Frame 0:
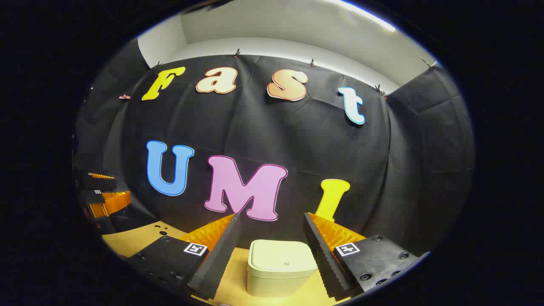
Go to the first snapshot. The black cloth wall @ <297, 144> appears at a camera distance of 57 centimeters.
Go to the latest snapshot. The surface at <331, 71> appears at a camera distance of 61 centimeters.
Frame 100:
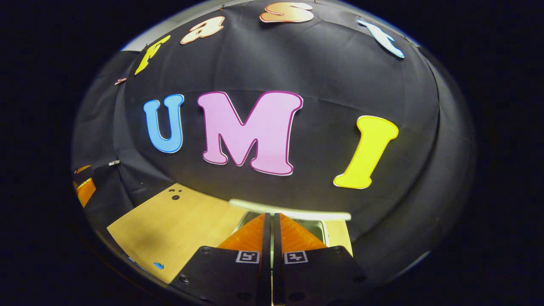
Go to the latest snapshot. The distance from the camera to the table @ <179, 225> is 45 centimeters.
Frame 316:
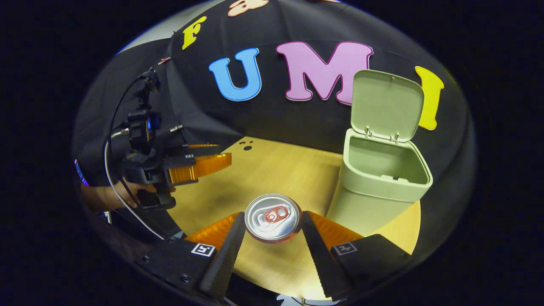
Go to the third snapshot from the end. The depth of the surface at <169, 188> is 53 centimeters.
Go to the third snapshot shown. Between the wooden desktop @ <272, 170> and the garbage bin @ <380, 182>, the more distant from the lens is the wooden desktop.
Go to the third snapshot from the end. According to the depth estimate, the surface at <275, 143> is 57 centimeters from the camera.
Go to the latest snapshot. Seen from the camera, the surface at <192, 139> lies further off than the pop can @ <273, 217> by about 77 centimeters.
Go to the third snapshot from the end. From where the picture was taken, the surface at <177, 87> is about 50 centimeters away.
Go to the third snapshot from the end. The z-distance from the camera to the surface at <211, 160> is 54 centimeters.
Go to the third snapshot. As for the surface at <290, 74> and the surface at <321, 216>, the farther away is the surface at <290, 74>.
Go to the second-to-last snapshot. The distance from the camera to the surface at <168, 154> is 55 centimeters.
